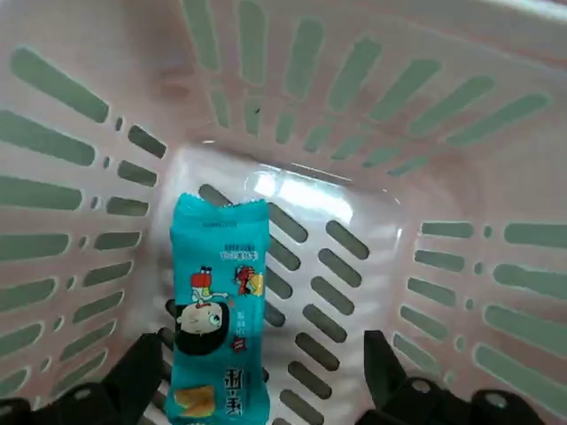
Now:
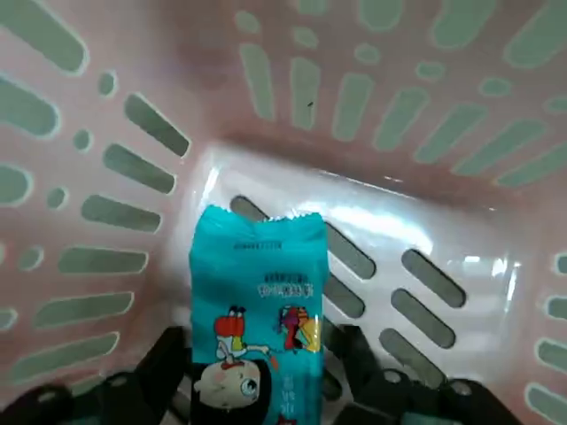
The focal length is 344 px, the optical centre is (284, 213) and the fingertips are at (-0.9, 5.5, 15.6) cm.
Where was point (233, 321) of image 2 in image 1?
[203, 277]
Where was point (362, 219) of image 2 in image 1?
[298, 199]
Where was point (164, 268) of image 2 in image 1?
[151, 241]
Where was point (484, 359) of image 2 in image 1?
[378, 292]
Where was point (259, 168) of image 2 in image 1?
[220, 163]
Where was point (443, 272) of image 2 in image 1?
[354, 235]
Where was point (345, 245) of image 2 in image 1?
[285, 219]
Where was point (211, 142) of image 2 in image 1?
[182, 144]
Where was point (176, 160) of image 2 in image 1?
[158, 161]
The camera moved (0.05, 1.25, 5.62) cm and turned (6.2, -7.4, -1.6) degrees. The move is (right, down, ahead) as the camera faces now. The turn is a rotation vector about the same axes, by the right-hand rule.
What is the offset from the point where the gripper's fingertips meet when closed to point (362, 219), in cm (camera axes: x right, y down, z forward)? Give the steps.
In image 1: (298, 199)
Lens distortion: small
With the camera's turn undone = (298, 199) rotated by (-6.2, 7.4, 1.6) degrees = (343, 237)
Disparity in x = 343 - 362 = -19 px
Pixels from centre = 343 - 284 = 59 px
Depth = (focal length * move right - pixels from centre * move ahead) / disparity = (344 * 0.05 - 59 * 5.62) / (-19) = (17.2 - 331.58) / (-19) = -314.38 / (-19) = 16.5 cm
Right of the camera = (x - centre x) * depth / focal length = (362 - 284) * 16.5 / 344 = 3.7 cm
Down from the camera = (y - centre y) * depth / focal length = (219 - 213) * 16.5 / 344 = 0.3 cm
Offset = (right, down, depth) - fingertips = (3.7, 0.3, 16.5) - (-0.9, 5.5, 15.6) = (4.6, -5.2, 0.9) cm
Would the fingertips close on that exact spot? no
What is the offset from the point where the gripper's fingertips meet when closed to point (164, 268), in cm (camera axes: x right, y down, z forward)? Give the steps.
In image 1: (151, 241)
Lens distortion: small
With the camera's turn undone = (151, 241) rotated by (-6.2, 7.4, 1.6) degrees = (197, 274)
Disparity in x = 197 - 164 = 33 px
Pixels from centre = 197 - 284 = -87 px
Depth = (focal length * move right - pixels from centre * move ahead) / disparity = (344 * 0.05 - (-87) * 5.62) / 33 = (17.2 - (-488.94)) / 33 = 506.14 / 33 = 15.3 cm
Right of the camera = (x - centre x) * depth / focal length = (164 - 284) * 15.3 / 344 = -5.3 cm
Down from the camera = (y - centre y) * depth / focal length = (268 - 213) * 15.3 / 344 = 2.4 cm
Offset = (right, down, depth) - fingertips = (-5.3, 2.4, 15.3) - (-0.9, 5.5, 15.6) = (-4.4, -3.1, -0.3) cm
Would the fingertips close on that exact spot? no
